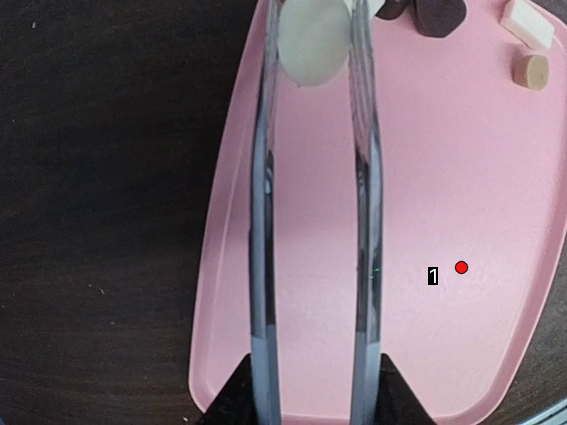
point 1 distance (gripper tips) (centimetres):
12.8
